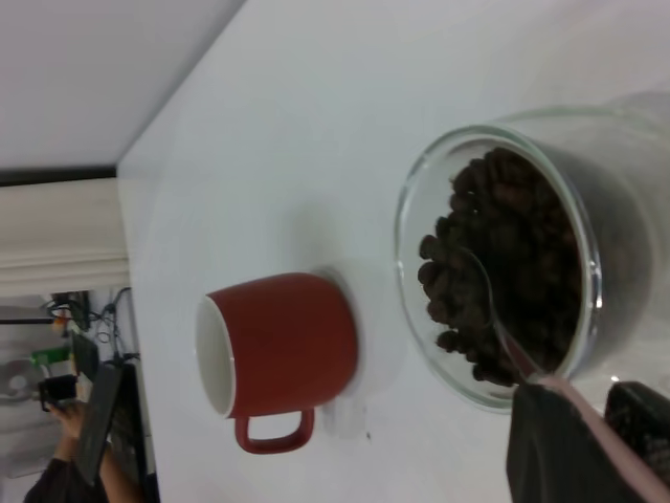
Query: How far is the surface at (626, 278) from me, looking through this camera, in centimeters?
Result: 24.3 centimeters
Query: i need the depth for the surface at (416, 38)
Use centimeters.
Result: 33.6 centimeters
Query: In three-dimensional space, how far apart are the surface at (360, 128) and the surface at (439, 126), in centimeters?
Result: 7.4 centimeters
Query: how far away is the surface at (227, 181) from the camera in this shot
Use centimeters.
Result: 59.6 centimeters
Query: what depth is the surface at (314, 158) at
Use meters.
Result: 0.446 meters
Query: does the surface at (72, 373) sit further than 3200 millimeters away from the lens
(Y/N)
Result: N
